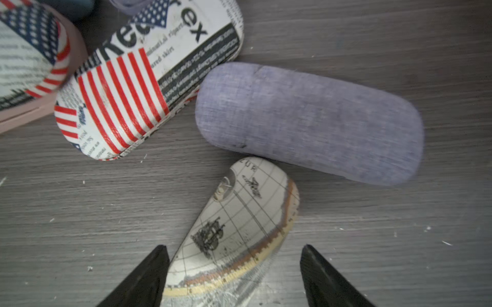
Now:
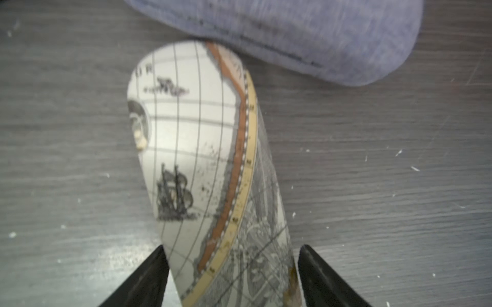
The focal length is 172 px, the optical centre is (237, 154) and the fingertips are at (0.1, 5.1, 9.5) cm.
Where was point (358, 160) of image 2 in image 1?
[388, 236]
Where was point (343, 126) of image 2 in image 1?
[371, 208]
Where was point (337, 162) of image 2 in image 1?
[369, 238]
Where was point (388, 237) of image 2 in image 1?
out of view
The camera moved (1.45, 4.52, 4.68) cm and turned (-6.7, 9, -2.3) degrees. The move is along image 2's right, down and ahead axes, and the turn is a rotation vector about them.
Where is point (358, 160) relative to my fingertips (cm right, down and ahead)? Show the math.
Same point in image 1: (388, 236)
Lens distortion: small, but non-square pixels can throw off triangulation
Estimated depth ≈ 11.7 cm
Right of the camera = (x − centre x) × depth ÷ focal length = (358 − 237) × 11.7 ÷ 172 = 8.2 cm
Down from the camera = (y − centre y) × depth ÷ focal length = (160 − 154) × 11.7 ÷ 172 = 0.4 cm
From the fingertips = (right, down, depth) − fingertips = (8.2, 0.4, 11.7) − (0.1, 5.1, 9.5) = (8.1, -4.7, 2.2) cm
Would the fingertips close on that exact spot? no
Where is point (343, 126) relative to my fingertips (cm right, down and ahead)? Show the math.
Same point in image 1: (371, 208)
Lens distortion: small, but non-square pixels can throw off triangulation
Estimated depth ≈ 11.5 cm
Right of the camera = (x − centre x) × depth ÷ focal length = (343 − 237) × 11.5 ÷ 172 = 7.1 cm
Down from the camera = (y − centre y) × depth ÷ focal length = (126 − 154) × 11.5 ÷ 172 = -1.9 cm
From the fingertips = (right, down, depth) − fingertips = (7.1, -1.9, 11.5) − (0.1, 5.1, 9.5) = (7.0, -7.0, 2.0) cm
Would the fingertips close on that exact spot? no
